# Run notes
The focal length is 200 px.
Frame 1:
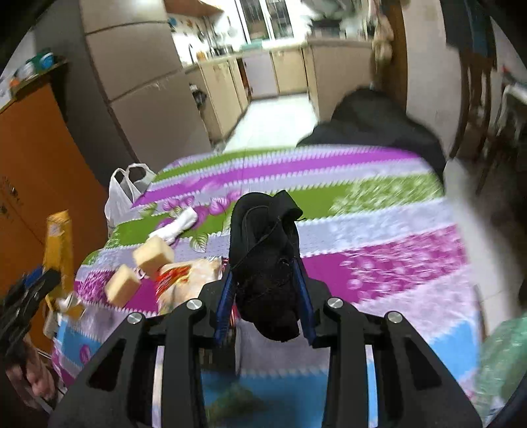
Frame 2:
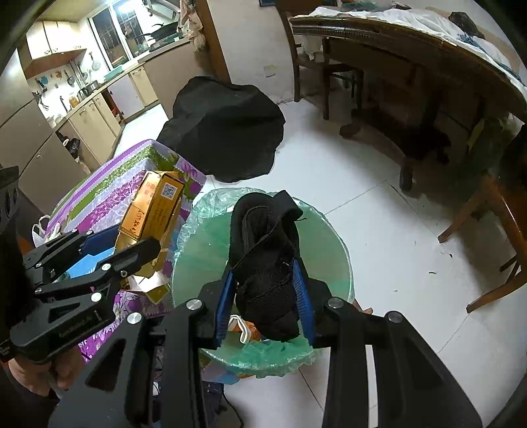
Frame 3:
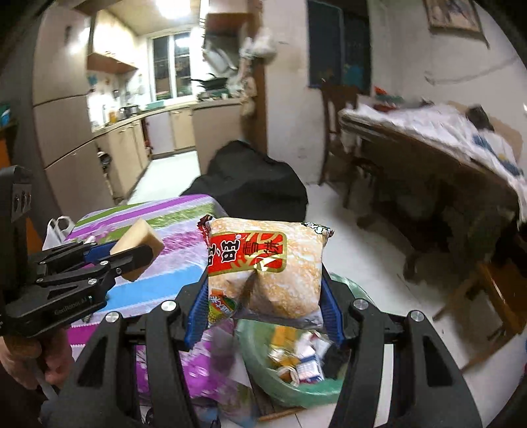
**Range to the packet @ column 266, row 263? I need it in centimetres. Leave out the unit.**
8.8

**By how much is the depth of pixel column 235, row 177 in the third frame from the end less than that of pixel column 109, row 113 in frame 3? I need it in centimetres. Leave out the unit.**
154.8

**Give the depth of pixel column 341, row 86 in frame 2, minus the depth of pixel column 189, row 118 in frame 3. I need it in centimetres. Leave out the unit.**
-109.4

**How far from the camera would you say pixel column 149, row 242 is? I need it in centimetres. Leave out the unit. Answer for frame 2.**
12.9

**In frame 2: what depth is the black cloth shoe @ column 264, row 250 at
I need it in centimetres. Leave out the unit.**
9.7

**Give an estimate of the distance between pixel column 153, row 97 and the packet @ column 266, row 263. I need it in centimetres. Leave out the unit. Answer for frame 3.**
376.7

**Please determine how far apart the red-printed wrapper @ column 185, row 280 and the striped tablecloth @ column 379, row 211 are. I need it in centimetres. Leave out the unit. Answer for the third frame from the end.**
23.9

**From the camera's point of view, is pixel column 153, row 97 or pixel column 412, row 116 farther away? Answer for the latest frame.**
pixel column 153, row 97

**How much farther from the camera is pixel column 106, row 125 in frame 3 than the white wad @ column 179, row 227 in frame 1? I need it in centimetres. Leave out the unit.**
145.4

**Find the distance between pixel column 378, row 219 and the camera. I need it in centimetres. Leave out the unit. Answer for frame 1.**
22.4

